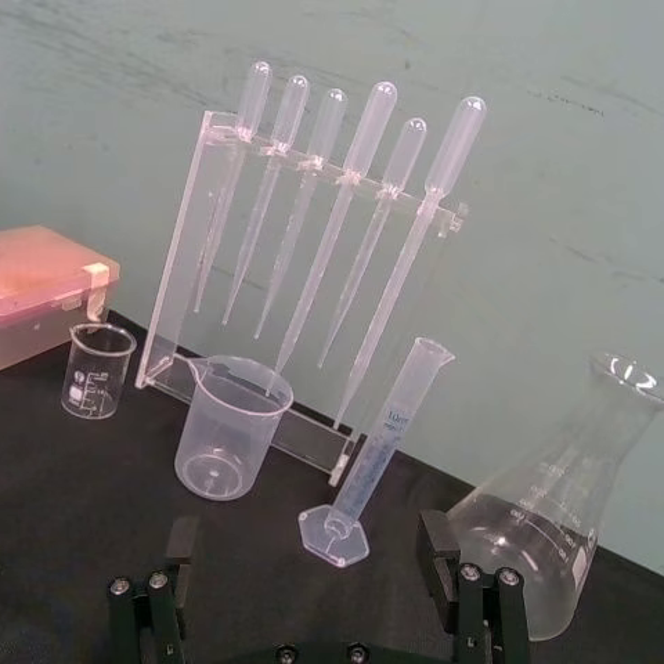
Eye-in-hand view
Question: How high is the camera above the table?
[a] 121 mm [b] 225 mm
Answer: b

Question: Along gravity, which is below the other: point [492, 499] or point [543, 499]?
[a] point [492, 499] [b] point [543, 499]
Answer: a

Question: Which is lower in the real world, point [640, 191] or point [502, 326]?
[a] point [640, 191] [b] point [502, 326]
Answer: b

